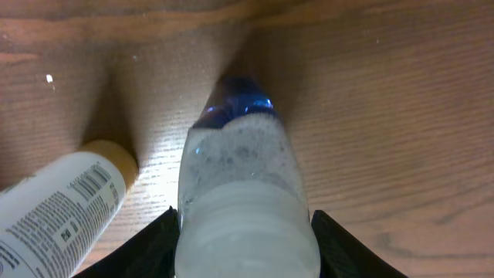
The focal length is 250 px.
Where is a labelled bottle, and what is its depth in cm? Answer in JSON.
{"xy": [59, 208], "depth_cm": 11.7}
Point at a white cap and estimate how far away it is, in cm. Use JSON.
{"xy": [248, 239], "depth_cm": 6.6}
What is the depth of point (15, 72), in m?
0.16
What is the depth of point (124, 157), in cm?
17.9
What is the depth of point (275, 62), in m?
0.17
